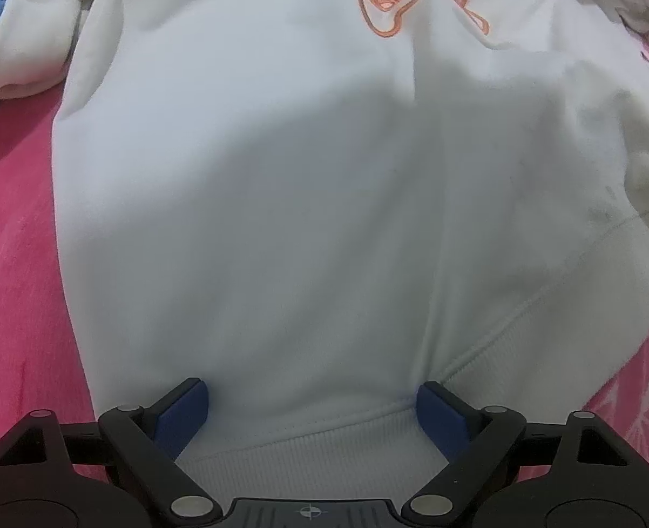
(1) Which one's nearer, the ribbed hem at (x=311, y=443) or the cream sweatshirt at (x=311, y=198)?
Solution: the ribbed hem
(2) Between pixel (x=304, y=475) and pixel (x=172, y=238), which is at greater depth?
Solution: pixel (x=172, y=238)
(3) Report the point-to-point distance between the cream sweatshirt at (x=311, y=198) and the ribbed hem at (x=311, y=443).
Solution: 9.2 centimetres
